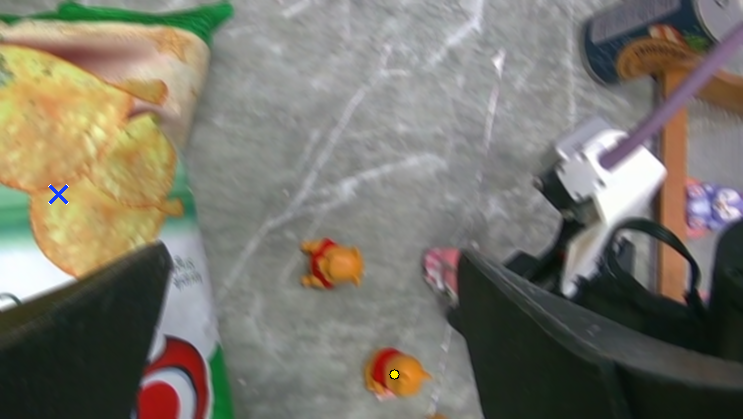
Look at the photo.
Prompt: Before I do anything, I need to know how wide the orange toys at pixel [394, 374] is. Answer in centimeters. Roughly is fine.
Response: About 3 cm across.

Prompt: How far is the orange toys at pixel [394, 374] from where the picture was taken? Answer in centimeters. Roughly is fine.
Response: Somewhere near 33 cm.

